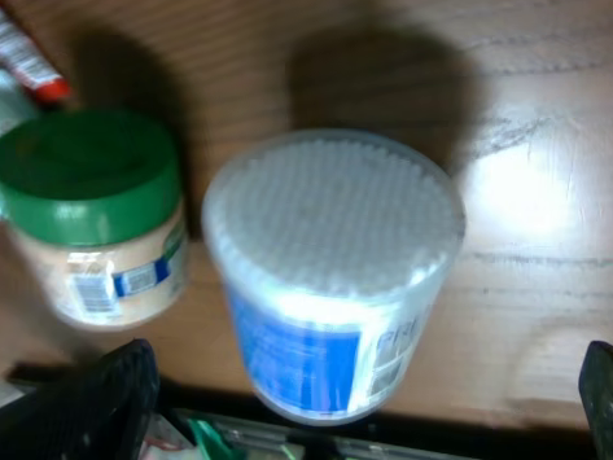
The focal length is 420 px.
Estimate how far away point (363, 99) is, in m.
0.15
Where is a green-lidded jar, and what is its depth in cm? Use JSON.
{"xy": [84, 163], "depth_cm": 16.1}
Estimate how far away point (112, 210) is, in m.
0.16
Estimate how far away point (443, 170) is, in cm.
16.0
